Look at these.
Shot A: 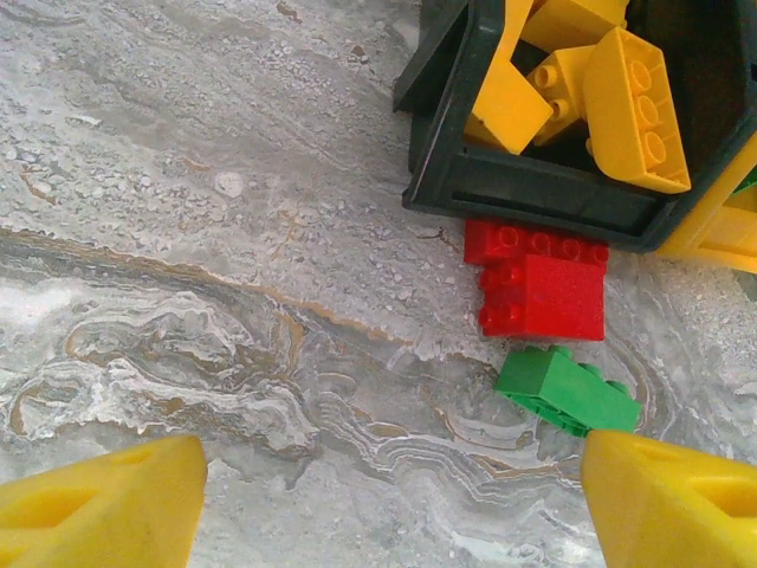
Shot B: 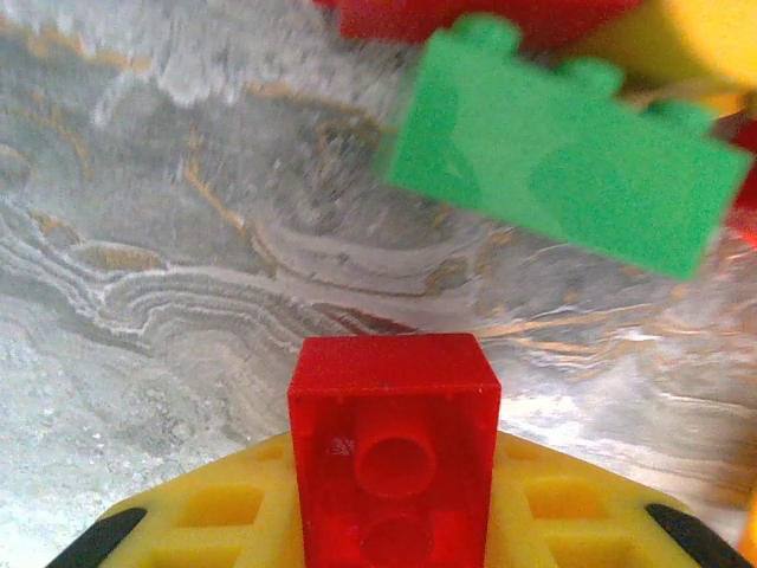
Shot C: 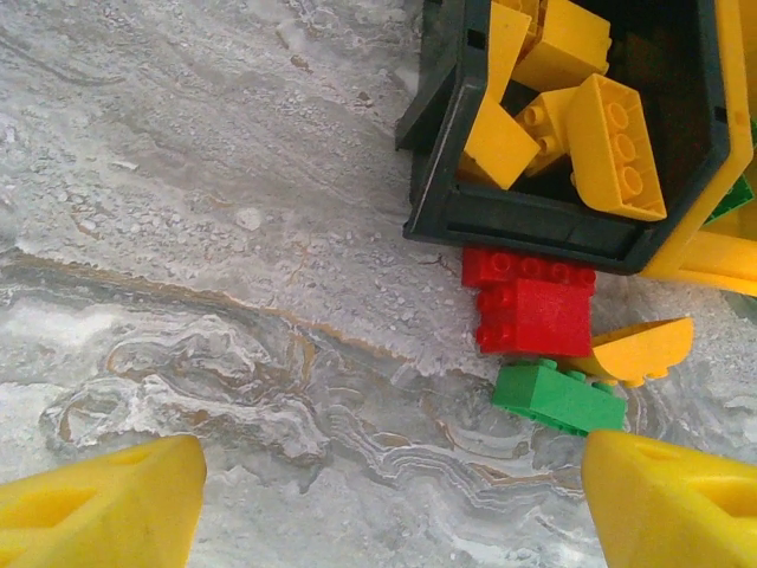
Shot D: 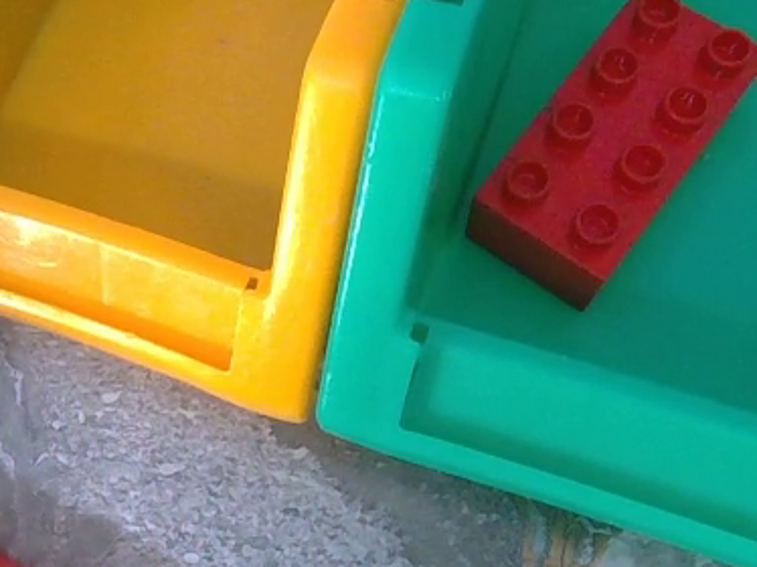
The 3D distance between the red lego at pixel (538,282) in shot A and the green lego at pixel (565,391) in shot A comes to 1.7 inches.
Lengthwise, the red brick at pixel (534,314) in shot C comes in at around 1.9 inches.
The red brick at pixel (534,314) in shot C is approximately 1.3 inches in width.
